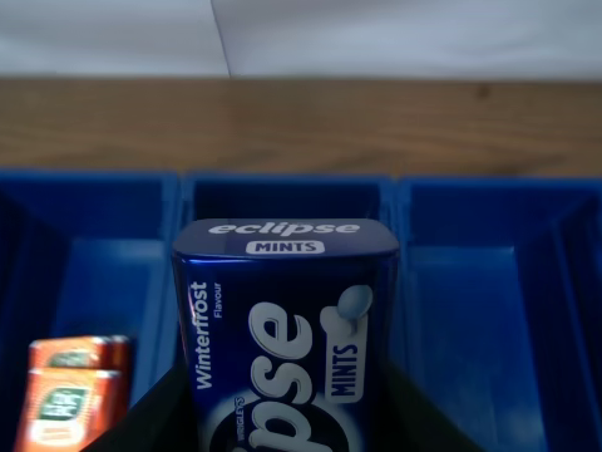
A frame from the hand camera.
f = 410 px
Input: Need the farther of the spot at (63, 433) and the spot at (269, 25) from the camera.
Output: The spot at (269, 25).
Input: Judging from the image, how far is the spot at (523, 412) from the spot at (383, 99) in millimeters?
Output: 222 millimeters.
Input: camera-to-spot at (383, 99) minus camera-to-spot at (5, 391) in millimeters?
Output: 117 millimeters.
Input: How far off is the spot at (63, 433) from the spot at (5, 391) in millimeters?
Output: 41 millimeters.
Input: what is distance of the spot at (523, 412) to the camera
I need it in millimeters.
Output: 223 millimeters.
Input: How much extra depth does the spot at (561, 103) have over the spot at (215, 421) in millimeters?
Output: 240 millimeters.
Input: Any idea how far the spot at (269, 25) is from the spot at (215, 421) in millimeters?
Output: 262 millimeters.
